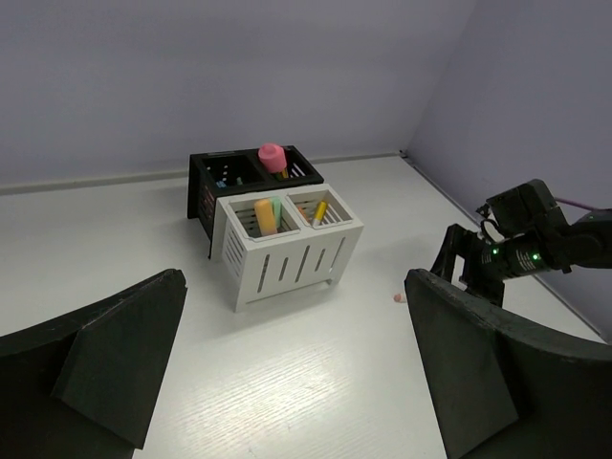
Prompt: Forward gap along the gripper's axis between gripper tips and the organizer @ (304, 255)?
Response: Around 22.7 cm to go.

